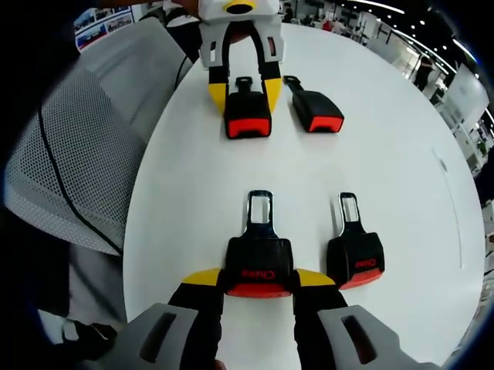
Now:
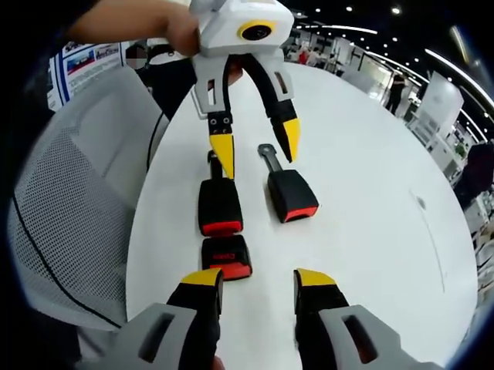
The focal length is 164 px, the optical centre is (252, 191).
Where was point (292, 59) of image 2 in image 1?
[317, 27]
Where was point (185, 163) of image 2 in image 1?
hidden
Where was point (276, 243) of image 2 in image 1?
[302, 150]
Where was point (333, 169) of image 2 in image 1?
[357, 105]
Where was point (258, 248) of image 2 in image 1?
[283, 152]
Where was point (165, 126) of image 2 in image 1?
[190, 68]
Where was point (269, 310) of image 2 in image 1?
[293, 218]
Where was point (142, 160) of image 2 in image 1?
[167, 92]
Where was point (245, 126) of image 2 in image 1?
hidden
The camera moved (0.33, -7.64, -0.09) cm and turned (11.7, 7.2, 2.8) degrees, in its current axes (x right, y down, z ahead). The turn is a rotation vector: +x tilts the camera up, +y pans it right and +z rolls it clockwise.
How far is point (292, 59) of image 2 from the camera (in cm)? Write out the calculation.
In image 1: (317, 27)
Lens distortion: too large to triangulate
Estimated depth ≈ 353.4 cm
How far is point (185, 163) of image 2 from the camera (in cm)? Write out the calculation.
In image 1: hidden, so can't triangulate
Estimated depth ≈ 26.6 cm
